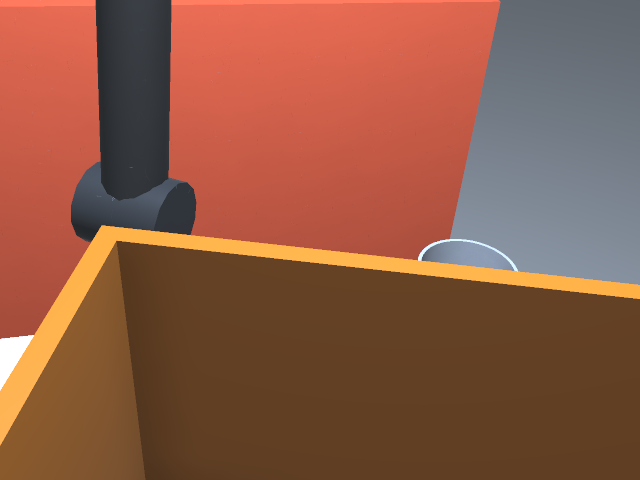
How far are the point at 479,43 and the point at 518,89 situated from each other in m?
2.42

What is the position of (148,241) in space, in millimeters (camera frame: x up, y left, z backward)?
(-1, 92, -382)

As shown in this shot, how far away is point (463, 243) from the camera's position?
63.6 cm

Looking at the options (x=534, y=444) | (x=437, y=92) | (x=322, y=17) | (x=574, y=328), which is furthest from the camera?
(x=437, y=92)

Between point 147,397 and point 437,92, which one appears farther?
point 437,92

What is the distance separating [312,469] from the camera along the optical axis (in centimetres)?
47.7

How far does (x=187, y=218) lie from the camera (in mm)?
532

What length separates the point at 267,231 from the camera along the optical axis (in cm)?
92.8

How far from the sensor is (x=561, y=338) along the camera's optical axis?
39.0 cm

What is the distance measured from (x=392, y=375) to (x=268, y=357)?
0.242ft

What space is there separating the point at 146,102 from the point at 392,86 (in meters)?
0.44

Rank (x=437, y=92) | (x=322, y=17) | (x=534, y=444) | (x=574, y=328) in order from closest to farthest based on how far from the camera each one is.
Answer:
(x=574, y=328)
(x=534, y=444)
(x=322, y=17)
(x=437, y=92)

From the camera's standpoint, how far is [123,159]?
1.573 ft

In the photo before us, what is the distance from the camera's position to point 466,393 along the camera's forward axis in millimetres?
422

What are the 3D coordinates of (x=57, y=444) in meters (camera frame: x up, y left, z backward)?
(-0.094, 0.121, -0.328)

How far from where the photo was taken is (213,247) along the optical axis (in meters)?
0.38

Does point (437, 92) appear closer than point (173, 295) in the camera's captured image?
No

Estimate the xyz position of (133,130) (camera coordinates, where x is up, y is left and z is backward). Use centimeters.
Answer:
(7.2, 12.3, -46.9)

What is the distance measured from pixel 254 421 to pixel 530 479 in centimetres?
18.3

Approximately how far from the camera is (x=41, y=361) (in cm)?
30.6

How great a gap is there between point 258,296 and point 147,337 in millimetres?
77
